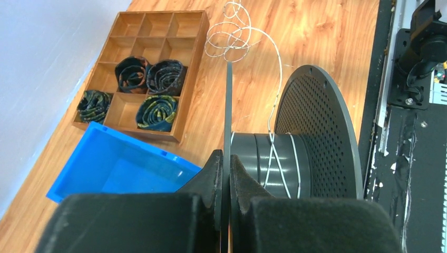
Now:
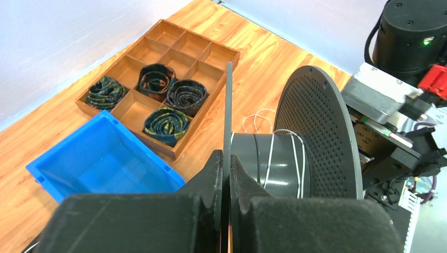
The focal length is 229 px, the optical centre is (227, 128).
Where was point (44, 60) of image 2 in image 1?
[30, 98]
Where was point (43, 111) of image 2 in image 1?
[53, 143]
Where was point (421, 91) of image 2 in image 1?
out of view
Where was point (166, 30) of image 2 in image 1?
[129, 22]
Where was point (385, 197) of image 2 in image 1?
[410, 100]
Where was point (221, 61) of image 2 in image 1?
[191, 28]
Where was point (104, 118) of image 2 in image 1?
[94, 129]
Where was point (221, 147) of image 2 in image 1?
[219, 114]
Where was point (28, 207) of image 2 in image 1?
hidden
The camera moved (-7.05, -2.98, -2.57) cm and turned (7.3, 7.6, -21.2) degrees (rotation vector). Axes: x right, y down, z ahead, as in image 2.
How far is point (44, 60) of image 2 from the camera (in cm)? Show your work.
In image 1: (30, 98)
Lens distortion: small
Corrected for the turn = (30, 98) rotated by (-7.3, -7.6, 21.2) degrees = (1, 43)
Parallax in x = 1 - 44 = -43 px
Pixels from centre = 1 - 227 = -226 px
Depth = (focal length * move right - pixels from centre * move ahead) / parallax = (229 * (-7.05) - (-226) * (-2.57)) / (-43) = (-1614.45 - 580.82) / (-43) = -2195.27 / (-43) = 51.1 cm
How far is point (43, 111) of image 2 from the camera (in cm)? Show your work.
In image 1: (53, 143)
Lens distortion: small
Corrected for the turn = (53, 143) rotated by (-7.3, -7.6, 21.2) degrees = (2, 97)
Parallax in x = 2 - 43 = -41 px
Pixels from centre = 2 - 227 = -225 px
Depth = (focal length * move right - pixels from centre * move ahead) / parallax = (229 * (-7.05) - (-225) * (-2.57)) / (-41) = (-1614.45 - 578.25) / (-41) = -2192.7 / (-41) = 53.5 cm
